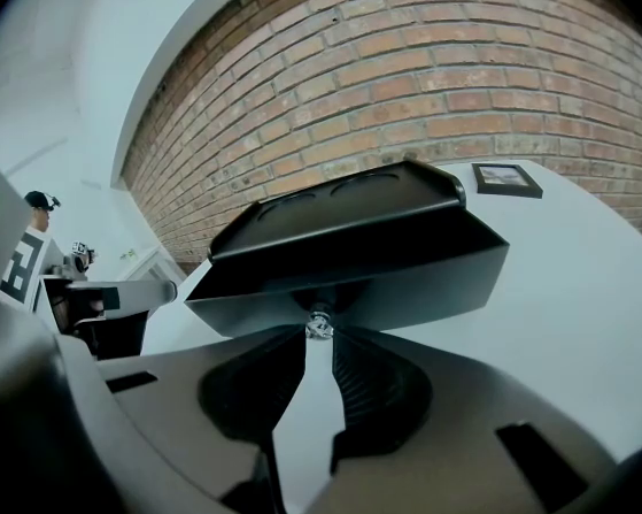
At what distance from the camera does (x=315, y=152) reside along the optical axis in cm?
44.8

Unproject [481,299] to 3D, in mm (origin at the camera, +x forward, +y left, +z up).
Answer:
(107, -127, -37)

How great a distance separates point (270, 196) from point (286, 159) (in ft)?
0.518

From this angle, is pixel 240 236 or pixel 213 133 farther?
pixel 213 133

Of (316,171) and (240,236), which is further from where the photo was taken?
(316,171)

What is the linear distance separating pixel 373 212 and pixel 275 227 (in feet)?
0.304

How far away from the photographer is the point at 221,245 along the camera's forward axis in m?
0.177

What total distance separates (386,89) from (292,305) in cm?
48.9

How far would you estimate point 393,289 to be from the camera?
0.360 feet

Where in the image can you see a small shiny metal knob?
[319,323]

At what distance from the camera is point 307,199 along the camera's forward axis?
199 millimetres

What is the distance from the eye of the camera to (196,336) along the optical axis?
0.617 ft

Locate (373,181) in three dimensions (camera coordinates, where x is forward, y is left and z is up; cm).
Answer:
(18.4, -6.1, 8.7)

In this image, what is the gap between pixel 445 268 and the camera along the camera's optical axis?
97mm

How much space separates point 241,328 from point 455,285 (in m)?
0.179

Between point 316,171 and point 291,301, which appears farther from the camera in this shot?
point 316,171

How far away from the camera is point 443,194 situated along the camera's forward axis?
11.1 centimetres

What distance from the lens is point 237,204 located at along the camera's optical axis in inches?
26.62
